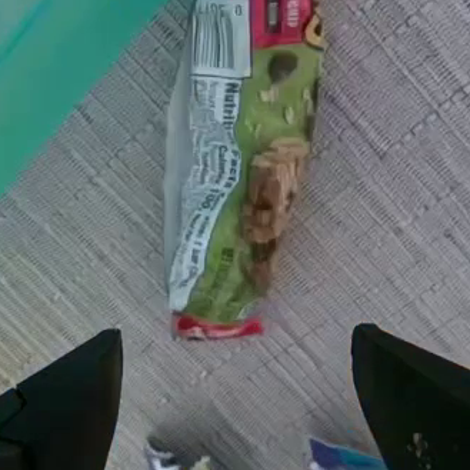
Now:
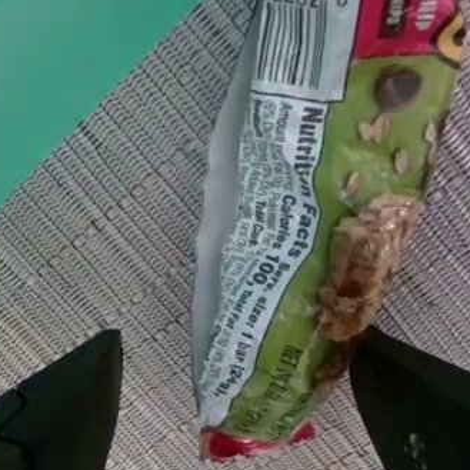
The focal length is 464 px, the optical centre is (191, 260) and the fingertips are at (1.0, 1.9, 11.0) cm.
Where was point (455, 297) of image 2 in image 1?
[355, 218]
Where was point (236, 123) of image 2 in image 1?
[184, 98]
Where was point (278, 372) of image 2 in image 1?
[220, 267]
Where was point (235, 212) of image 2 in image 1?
[188, 161]
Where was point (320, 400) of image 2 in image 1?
[257, 292]
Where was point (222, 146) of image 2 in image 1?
[176, 115]
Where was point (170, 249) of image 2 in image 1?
[146, 194]
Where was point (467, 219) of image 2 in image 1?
[358, 158]
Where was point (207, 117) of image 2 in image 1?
[167, 95]
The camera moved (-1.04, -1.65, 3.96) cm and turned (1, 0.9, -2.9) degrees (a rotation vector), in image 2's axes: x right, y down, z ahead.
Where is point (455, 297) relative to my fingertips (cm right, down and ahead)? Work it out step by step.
In image 1: (355, 218)
Lens distortion: small
With the camera's turn undone = (355, 218) rotated by (-1, -0.9, 2.9) degrees = (348, 234)
Parallax in x = 348 - 455 = -107 px
Pixels from centre = 348 - 191 = 157 px
Depth = (focal length * move right - pixels from centre * move ahead) / parallax = (464 * (-1.04) - 157 * 3.96) / (-107) = (-482.56 - 621.72) / (-107) = -1104.28 / (-107) = 10.3 cm
Right of the camera = (x - centre x) * depth / focal length = (455 - 191) * 10.3 / 464 = 5.9 cm
Down from the camera = (y - centre y) * depth / focal length = (297 - 260) * 10.3 / 464 = 0.8 cm
Offset = (right, down, depth) - fingertips = (5.9, 0.8, 10.3) - (1.0, 1.9, 11.0) = (4.9, -1.1, -0.7) cm
Between the fingers? maybe
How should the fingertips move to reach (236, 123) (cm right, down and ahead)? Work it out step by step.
In image 1: (184, 98)
Lens distortion: small
With the camera's turn undone = (184, 98) rotated by (-1, -0.9, 2.9) degrees = (185, 107)
Parallax in x = 185 - 236 = -51 px
Pixels from centre = 185 - 191 = -6 px
Depth = (focal length * move right - pixels from centre * move ahead) / parallax = (464 * (-1.04) - (-6) * 3.96) / (-51) = (-482.56 - (-23.76)) / (-51) = -458.8 / (-51) = 9.0 cm
Right of the camera = (x - centre x) * depth / focal length = (236 - 191) * 9.0 / 464 = 0.9 cm
Down from the camera = (y - centre y) * depth / focal length = (123 - 260) * 9.0 / 464 = -2.7 cm
Offset = (right, down, depth) - fingertips = (0.9, -2.7, 9.0) - (1.0, 1.9, 11.0) = (-0.1, -4.6, -2.0) cm
Between the fingers? no
